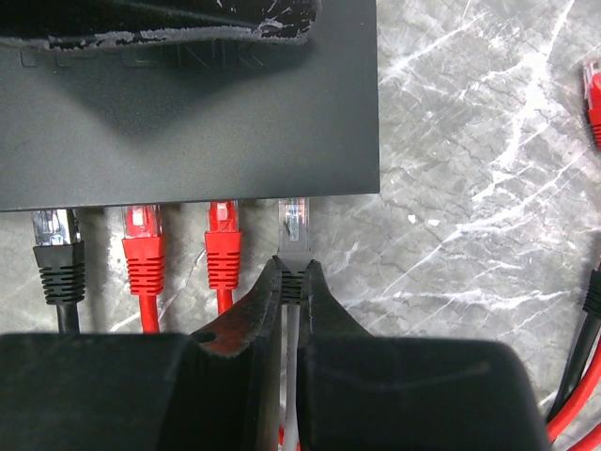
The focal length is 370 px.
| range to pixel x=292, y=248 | 6 inches |
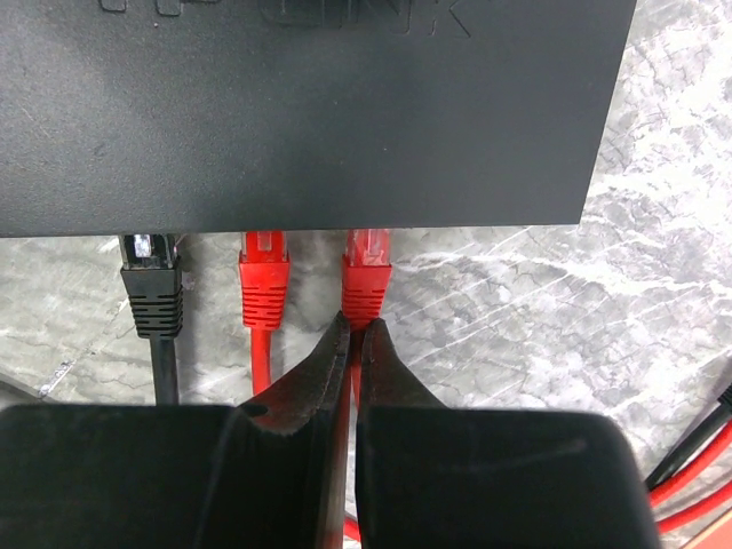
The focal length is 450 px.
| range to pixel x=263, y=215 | 4 inches |
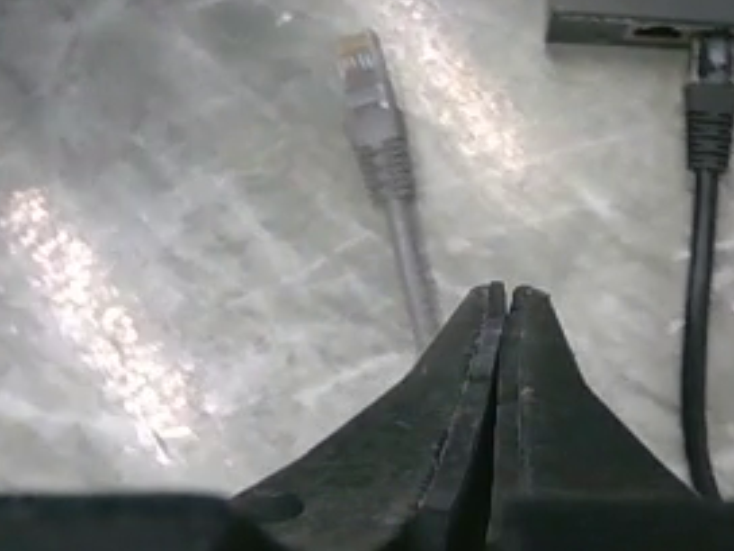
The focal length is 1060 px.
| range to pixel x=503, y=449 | 4 inches |
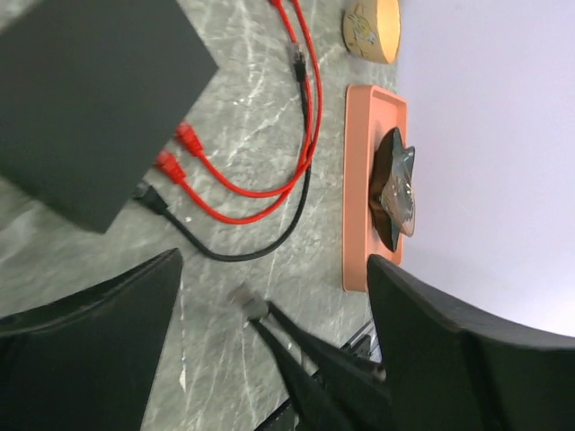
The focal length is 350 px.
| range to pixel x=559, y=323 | 27 inches |
